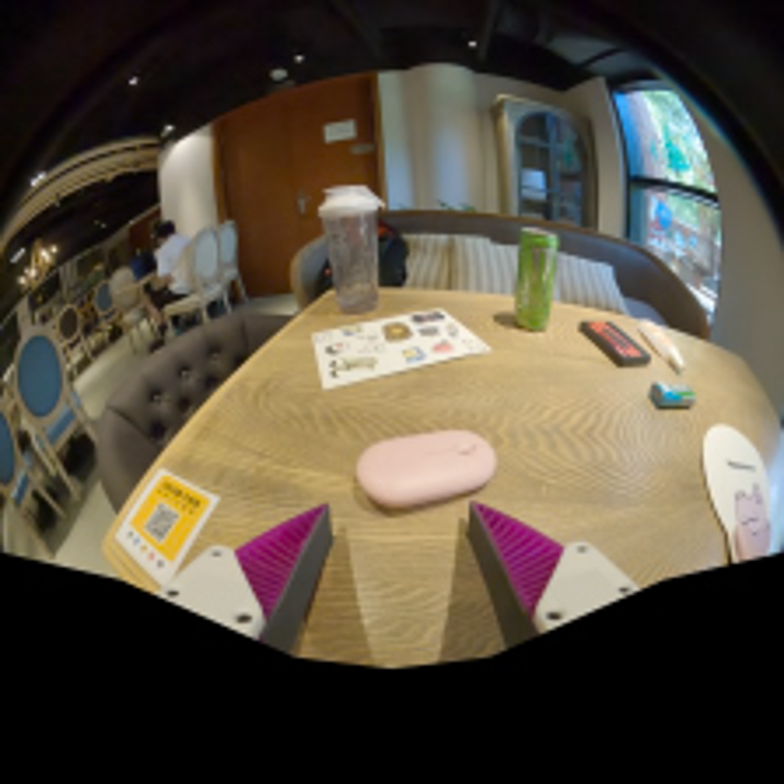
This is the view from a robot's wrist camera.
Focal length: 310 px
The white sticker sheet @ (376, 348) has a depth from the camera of 15.9 inches.
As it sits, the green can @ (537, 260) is 5.7 inches tall.
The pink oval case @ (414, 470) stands 0.7 inches high.
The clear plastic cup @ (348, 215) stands 8.0 inches high.
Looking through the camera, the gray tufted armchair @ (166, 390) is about 21.8 inches away.
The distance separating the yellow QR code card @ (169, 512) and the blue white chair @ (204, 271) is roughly 101.2 inches.
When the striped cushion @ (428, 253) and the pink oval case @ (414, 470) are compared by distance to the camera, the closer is the pink oval case.
